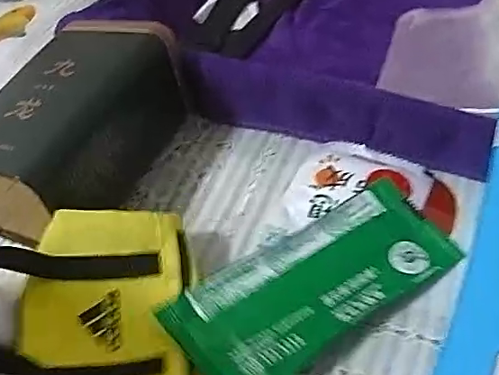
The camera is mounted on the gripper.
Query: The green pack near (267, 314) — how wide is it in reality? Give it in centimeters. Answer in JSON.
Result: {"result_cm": 4.8}
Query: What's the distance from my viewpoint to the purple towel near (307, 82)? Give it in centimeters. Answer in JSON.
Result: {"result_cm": 26.5}
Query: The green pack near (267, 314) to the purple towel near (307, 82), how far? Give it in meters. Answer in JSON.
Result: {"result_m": 0.121}
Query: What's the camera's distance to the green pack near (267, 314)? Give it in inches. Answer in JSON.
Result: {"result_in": 8.5}
